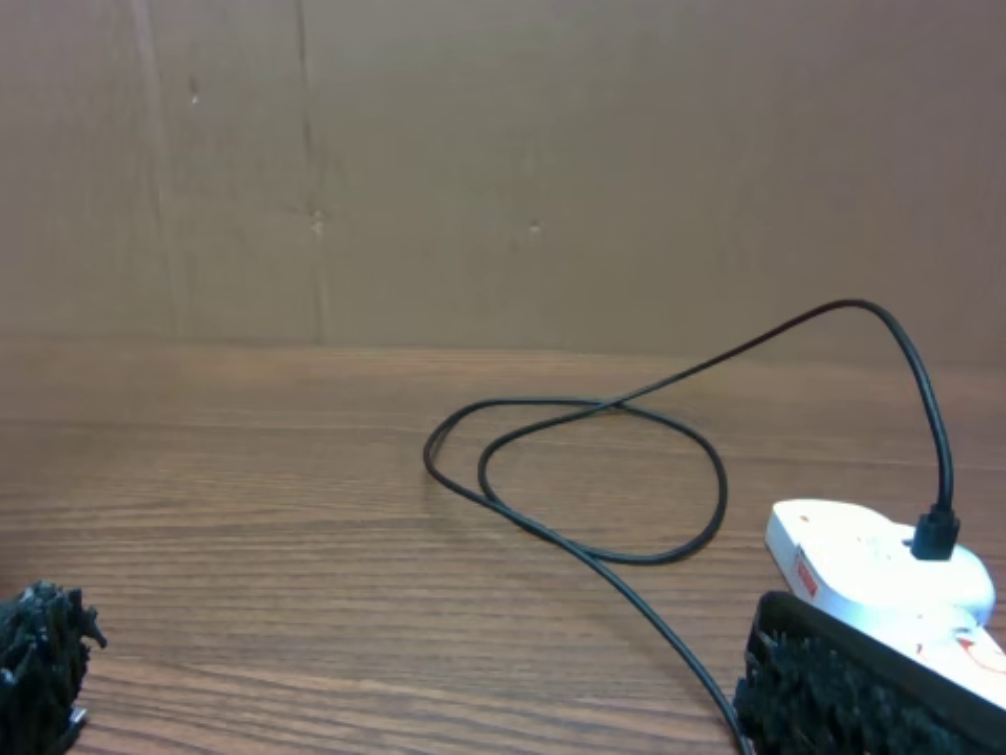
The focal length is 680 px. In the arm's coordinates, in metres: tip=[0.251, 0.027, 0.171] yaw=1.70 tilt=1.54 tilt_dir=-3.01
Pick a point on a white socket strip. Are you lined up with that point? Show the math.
White socket strip: at (868, 556)
Where the gripper would land if lowered vertically: below the picture
Gap right in the picture ≈ 0.190 m
Gap up in the picture ≈ 0.159 m
Picture right, in the arm's axes = (cos(yaw), sin(yaw)) = (cos(1.70), sin(1.70)) = (-0.129, 0.992)
Picture up, in the arm's axes = (-sin(yaw), cos(yaw)) = (-0.992, -0.129)
Move = gap right · picture right + gap up · picture up = 0.190 · (-0.129, 0.992) + 0.159 · (-0.992, -0.129) = (-0.182, 0.168) m
Target = tip + move = (0.251, 0.027) + (-0.182, 0.168) = (0.069, 0.195) m
Length of the move = √((-0.182)² + 0.168²) = 0.248 m
Lined up (within 0.02 m)? 0.248 ≥ 0.02, so no
